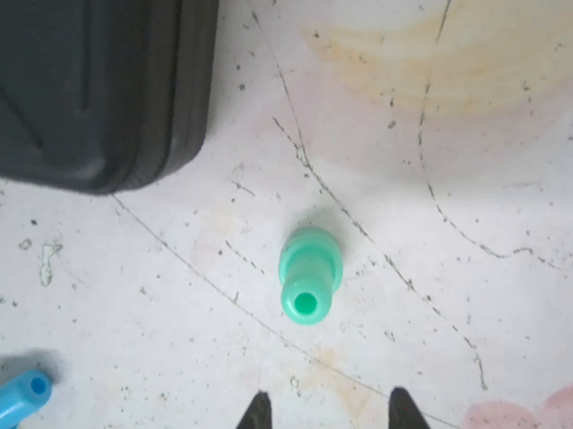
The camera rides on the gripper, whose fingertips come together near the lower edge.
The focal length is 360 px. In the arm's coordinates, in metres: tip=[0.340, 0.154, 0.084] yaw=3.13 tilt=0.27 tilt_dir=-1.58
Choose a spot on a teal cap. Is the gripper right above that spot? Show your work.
Teal cap: pixel (311, 257)
Going straight down, the gripper lands at: (328, 293)
Offset right in the image ≈ -0.006 m
Offset up in the image ≈ 0.024 m
Image right, in the arm's axes = (cos(yaw), sin(yaw)) = (cos(3.13), sin(3.13)) = (-1.000, 0.012)
Image up, in the arm's axes = (-sin(yaw), cos(yaw)) = (-0.012, -1.000)
Move = offset right × image right + offset up × image up = -0.006 × (-1.000, 0.012) + 0.024 × (-0.012, -1.000) = (0.006, -0.024) m
Target = tip + move = (0.340, 0.154) + (0.006, -0.024) = (0.346, 0.130) m
Length of the move = √(0.006² + (-0.024)²) = 0.025 m
Lined up (within 0.02 m)? 0.025 ≥ 0.02, so no
